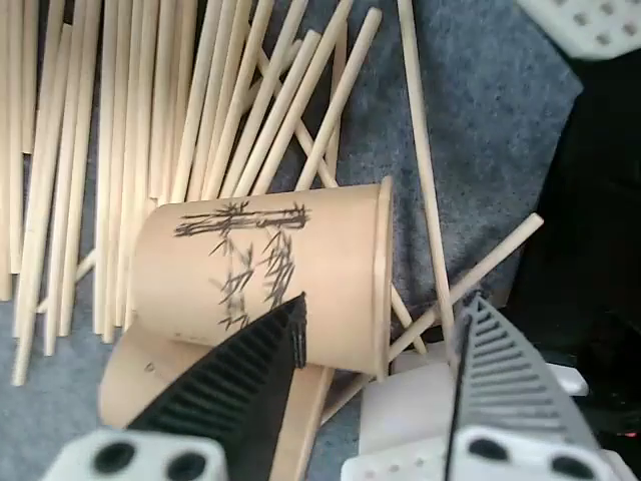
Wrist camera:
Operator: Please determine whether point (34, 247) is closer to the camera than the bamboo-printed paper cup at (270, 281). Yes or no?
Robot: no
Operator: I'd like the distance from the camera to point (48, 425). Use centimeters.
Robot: roughly 25.7cm
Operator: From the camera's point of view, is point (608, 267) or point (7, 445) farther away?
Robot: point (7, 445)
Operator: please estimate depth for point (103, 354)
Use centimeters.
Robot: roughly 24.1cm
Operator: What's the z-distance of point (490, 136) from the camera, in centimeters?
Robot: roughly 19.0cm
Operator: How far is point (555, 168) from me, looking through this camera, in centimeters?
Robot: roughly 18.9cm
